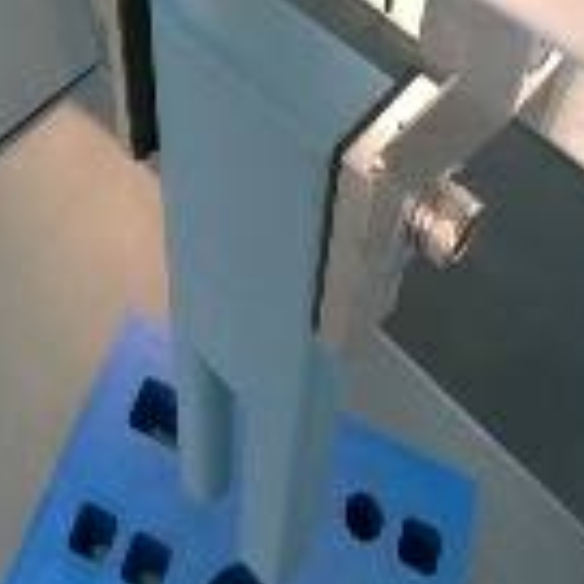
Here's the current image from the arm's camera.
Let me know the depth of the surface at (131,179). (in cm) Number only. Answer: 54.4
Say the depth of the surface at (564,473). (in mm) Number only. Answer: 457
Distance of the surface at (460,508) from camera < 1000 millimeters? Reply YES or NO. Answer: YES.
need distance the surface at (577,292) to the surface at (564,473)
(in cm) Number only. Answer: 9.7
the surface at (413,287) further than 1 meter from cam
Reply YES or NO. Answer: NO.
